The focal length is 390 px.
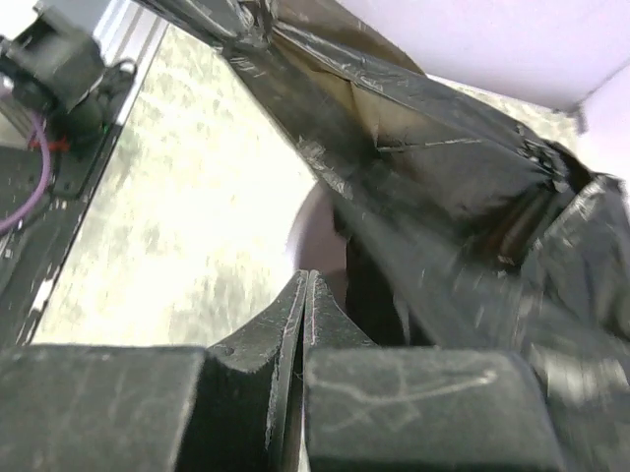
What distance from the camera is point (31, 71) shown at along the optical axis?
36.4cm

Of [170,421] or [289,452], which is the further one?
[289,452]

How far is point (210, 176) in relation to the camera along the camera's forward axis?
510 mm

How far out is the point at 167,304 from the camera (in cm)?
44.2

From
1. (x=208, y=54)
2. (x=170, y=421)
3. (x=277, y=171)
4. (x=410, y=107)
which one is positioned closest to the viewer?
(x=170, y=421)

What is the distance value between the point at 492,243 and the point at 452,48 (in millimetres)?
538

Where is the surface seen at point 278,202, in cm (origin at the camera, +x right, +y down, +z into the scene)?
(-5.9, -4.2, 51.6)

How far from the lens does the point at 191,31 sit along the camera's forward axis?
16.1 cm

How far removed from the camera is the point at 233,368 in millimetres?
42

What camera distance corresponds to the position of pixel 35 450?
29 millimetres

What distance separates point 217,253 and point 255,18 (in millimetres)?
348

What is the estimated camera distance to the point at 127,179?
0.49m

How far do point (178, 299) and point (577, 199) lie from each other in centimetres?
39.7

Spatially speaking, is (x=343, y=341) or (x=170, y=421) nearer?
(x=170, y=421)

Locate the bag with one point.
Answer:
(443, 167)

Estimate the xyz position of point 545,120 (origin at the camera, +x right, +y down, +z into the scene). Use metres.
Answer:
(0.393, -0.200, 0.675)

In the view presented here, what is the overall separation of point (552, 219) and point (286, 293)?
0.19m

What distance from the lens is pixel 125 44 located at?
559 millimetres
